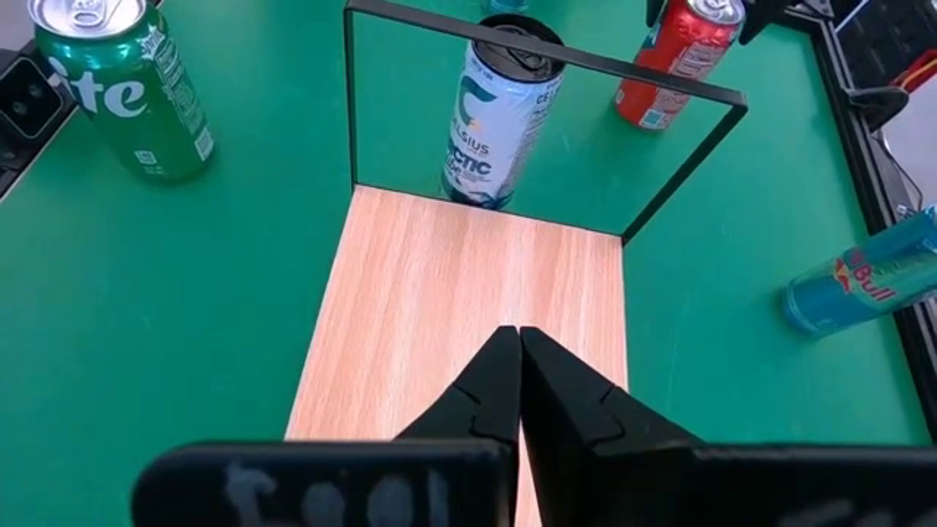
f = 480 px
1. If you faced the camera, which of your ears, right or left, would be farther from the blue-tabbed can at (x=876, y=278)?
[a] left [b] right
[b]
2. If the camera were focused on the red can at (x=697, y=27), would switching to the green can at (x=106, y=43) mean focusing nearer?
[a] yes [b] no
[a]
3. A puck slides from the green can at (x=106, y=43) horizontally toward the right border of the image. Will it go over the image's central vertical line?
[a] yes [b] no
[a]
4. If a laser pointer held at the blue-tabbed can at (x=876, y=278) put its dot on the red can at (x=697, y=27), in which direction across the image was it shining, left or right?
[a] left [b] right
[a]
5. Rotating the picture 90 degrees counterclockwise, which would sit farther right, the red can at (x=697, y=27) or the blue-tabbed can at (x=876, y=278)?
[a] the red can [b] the blue-tabbed can
[b]
6. If the photo is revealed on screen with a downward wipe, which of the blue-tabbed can at (x=876, y=278) or the green can at (x=106, y=43) shows up first?
[a] the blue-tabbed can [b] the green can
[b]
